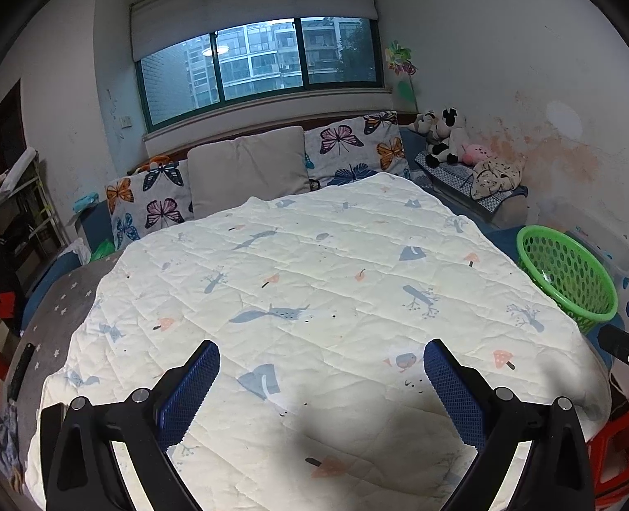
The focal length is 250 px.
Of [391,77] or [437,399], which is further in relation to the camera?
[391,77]

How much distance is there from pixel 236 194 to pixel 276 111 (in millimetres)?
999

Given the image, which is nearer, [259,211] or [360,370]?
[360,370]

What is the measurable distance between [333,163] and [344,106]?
97.8 cm

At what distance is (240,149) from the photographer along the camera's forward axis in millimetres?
1092

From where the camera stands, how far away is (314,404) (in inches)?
8.01

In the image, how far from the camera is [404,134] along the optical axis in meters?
1.29

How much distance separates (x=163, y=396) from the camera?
0.207 ft

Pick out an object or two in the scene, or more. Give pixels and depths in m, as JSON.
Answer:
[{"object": "grey cushion", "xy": [246, 167], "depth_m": 1.102}, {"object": "quilt", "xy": [300, 287], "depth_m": 0.339}]

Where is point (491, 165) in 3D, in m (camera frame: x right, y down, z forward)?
(0.830, -0.442, 0.931)

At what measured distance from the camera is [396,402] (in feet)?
0.63

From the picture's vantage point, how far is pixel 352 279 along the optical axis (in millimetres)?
340

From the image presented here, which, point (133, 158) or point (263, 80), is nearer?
point (133, 158)

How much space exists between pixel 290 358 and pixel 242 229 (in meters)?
0.33

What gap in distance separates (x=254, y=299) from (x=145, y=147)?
1.99 metres

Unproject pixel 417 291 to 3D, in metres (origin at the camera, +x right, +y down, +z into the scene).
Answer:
(0.131, 0.045, 0.303)

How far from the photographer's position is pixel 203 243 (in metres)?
0.48

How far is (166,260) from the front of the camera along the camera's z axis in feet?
1.50
